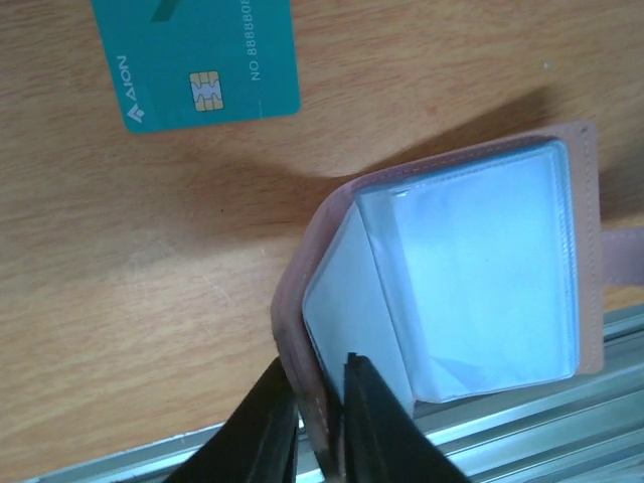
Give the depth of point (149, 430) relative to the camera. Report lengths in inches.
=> 6.2 in
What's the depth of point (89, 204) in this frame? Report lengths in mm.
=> 123 mm
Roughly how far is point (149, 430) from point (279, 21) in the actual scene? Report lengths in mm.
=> 159 mm
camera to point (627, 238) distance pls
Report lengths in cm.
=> 15.6 cm
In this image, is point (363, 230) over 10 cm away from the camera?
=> Yes
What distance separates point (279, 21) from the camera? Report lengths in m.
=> 0.115 m
